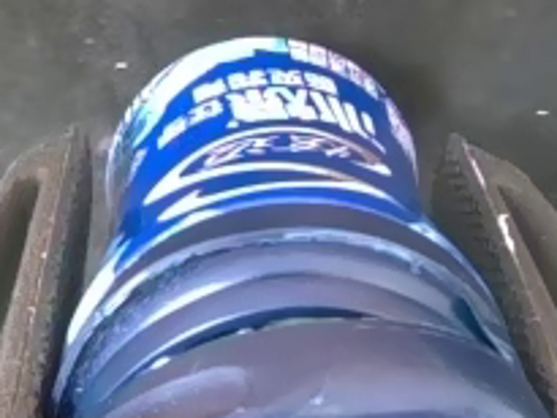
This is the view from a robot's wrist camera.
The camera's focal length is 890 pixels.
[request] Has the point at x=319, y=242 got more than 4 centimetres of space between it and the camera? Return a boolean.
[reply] True
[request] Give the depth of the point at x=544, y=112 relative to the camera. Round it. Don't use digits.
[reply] Sixteen centimetres
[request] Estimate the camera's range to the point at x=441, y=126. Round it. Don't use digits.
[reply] Sixteen centimetres
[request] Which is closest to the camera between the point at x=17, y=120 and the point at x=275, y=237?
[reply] The point at x=275, y=237
